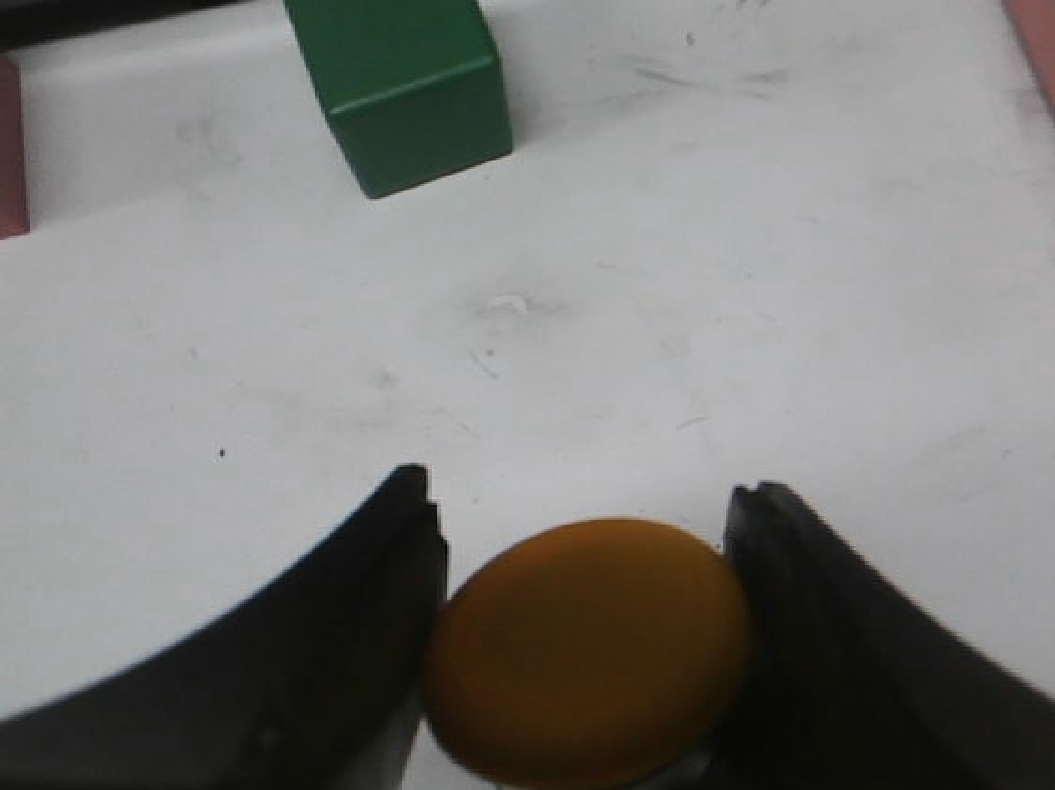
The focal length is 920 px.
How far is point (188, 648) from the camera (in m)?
0.075
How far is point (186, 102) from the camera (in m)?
0.296
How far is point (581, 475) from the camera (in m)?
0.262
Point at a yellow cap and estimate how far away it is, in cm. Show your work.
Location: (590, 652)
Edges: (427, 710), (746, 604)
Size in pixels = sqrt((746 - 427)^2 + (710 - 604)^2) = 336 px
Physical size: about 3.7 cm
Distance = focal length * physical size / size in pixels = 920 * 3.7 / 336 = 10.1 cm
